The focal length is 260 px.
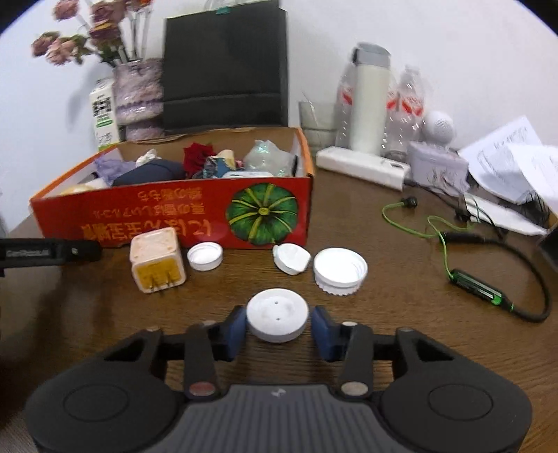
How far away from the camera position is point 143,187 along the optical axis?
0.189 metres

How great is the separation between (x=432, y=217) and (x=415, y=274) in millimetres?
126

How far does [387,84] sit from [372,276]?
35.0 cm

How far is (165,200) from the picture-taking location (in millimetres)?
197

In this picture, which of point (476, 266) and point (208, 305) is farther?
point (476, 266)

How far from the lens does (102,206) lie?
198 mm

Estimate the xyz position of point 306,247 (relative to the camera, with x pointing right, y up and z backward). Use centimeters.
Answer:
(2.5, 0.4, -23.5)

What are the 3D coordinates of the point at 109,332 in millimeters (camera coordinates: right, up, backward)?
(-123, -58, -153)

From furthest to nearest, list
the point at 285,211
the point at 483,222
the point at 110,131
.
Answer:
the point at 110,131 > the point at 483,222 > the point at 285,211

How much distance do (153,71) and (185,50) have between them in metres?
0.093

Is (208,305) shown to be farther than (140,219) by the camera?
No

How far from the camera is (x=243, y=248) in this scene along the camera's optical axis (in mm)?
231

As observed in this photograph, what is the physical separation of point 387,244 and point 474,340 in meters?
0.127

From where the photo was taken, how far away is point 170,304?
7.05 inches

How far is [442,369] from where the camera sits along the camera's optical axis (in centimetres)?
5.6

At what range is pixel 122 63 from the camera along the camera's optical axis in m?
0.373

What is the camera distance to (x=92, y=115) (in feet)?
1.478

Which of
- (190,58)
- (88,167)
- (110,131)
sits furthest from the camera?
(110,131)

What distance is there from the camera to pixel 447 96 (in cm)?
42.0

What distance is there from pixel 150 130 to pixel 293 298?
0.532 m

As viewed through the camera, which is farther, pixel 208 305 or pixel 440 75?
pixel 440 75

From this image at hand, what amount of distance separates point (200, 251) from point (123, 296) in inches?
3.00

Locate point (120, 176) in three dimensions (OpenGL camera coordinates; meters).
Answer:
(-0.202, 0.097, -0.277)
